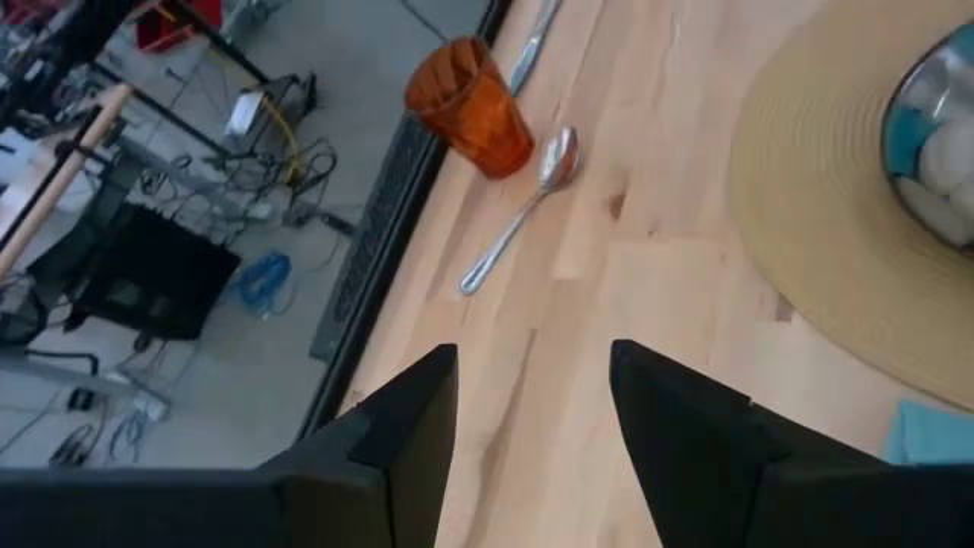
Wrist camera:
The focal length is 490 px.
[request] Hey, is the spoon at 559,162 within 600 mm of your fingertips right now?
[reply] Yes.
[request] What's the left-right, up-down, front-back correction to get the jaws on the cup at 461,104? In mm, please.
[reply] Left by 37 mm, then up by 52 mm, then forward by 356 mm.
